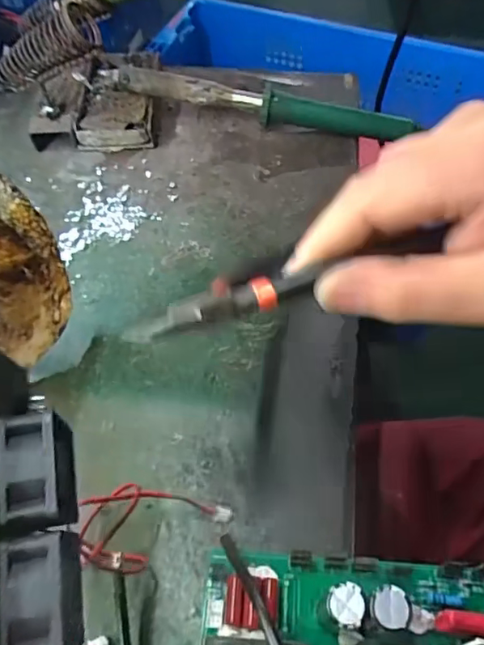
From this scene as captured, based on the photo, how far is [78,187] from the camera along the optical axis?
0.433 metres

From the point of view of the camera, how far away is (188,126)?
0.468 meters

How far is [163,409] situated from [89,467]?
5.3 centimetres

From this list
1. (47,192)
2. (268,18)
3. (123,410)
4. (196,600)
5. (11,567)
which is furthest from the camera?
(268,18)

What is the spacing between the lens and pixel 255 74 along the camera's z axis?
19.29 inches

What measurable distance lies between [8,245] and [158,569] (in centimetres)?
18.5

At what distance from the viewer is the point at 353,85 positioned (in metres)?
0.496

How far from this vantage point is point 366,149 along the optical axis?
1.486 ft

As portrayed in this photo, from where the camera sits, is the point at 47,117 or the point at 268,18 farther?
the point at 268,18

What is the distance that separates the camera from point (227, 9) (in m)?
0.905

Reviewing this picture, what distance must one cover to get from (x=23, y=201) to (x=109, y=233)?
0.140 m

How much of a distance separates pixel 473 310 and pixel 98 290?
26.2 centimetres

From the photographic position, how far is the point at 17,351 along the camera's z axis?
0.326 meters

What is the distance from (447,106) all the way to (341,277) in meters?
0.874

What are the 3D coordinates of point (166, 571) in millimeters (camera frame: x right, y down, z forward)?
(-39, 130, 275)

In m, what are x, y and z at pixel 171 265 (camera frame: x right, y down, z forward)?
(-0.051, -0.041, 0.387)

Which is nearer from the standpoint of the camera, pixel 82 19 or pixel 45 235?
pixel 45 235

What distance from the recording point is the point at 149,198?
1.387ft

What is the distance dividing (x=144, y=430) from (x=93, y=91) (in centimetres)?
32.5

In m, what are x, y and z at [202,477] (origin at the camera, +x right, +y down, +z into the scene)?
(-0.022, 0.088, 0.301)

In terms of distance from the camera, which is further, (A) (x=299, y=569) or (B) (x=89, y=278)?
(B) (x=89, y=278)

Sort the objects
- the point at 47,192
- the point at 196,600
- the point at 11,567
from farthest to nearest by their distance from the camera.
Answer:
the point at 47,192, the point at 196,600, the point at 11,567

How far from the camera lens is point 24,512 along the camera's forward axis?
18.6 cm
